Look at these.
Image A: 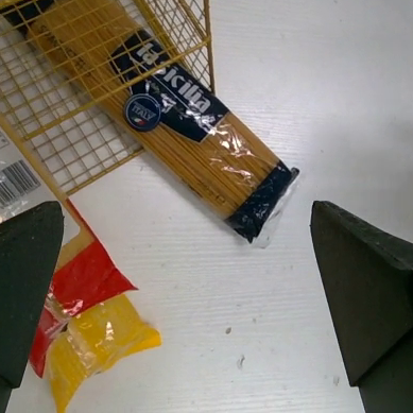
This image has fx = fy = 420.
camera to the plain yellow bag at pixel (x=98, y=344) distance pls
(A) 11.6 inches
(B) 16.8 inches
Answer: A
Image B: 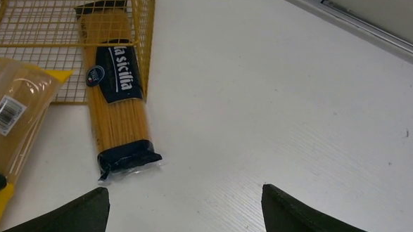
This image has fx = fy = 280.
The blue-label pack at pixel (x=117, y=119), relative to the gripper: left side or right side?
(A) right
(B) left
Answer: B
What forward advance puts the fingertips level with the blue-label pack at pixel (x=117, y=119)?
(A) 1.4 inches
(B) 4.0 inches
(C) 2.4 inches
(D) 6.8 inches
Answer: D
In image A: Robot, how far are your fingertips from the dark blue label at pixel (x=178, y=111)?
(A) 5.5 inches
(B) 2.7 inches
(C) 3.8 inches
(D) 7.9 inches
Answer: D
